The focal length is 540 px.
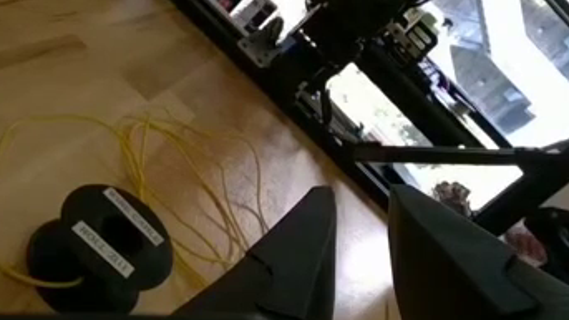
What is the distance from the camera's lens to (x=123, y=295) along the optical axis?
0.948ft

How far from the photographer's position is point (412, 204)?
90 millimetres

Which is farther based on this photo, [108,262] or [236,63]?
[236,63]

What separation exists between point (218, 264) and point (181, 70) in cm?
28.5

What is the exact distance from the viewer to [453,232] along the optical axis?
7.8cm

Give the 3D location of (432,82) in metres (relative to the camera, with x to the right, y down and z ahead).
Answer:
(0.362, -0.192, 1.299)

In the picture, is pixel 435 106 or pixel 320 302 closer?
pixel 320 302

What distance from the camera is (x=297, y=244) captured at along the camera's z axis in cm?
7.5

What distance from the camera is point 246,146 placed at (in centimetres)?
60.9

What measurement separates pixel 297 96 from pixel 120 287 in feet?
1.806

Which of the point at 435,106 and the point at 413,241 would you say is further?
the point at 435,106

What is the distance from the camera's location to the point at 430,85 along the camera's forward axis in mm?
1295

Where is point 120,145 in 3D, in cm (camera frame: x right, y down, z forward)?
(-12.9, -1.2, 42.5)

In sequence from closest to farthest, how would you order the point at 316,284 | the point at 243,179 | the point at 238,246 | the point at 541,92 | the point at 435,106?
the point at 316,284 → the point at 238,246 → the point at 243,179 → the point at 435,106 → the point at 541,92

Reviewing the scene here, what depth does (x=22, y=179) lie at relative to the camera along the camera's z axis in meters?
0.325

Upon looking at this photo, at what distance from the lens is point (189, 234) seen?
408 mm

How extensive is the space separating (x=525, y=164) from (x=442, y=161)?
125 millimetres

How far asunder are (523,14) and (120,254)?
2.796 meters

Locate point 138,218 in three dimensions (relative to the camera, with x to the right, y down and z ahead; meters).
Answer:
(-0.082, 0.032, 0.308)

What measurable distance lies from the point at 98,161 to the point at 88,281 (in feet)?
0.413

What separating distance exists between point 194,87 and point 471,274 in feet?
1.884

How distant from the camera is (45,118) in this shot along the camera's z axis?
14.96 inches

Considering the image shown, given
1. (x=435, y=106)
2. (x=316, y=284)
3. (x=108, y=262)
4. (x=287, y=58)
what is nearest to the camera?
(x=316, y=284)
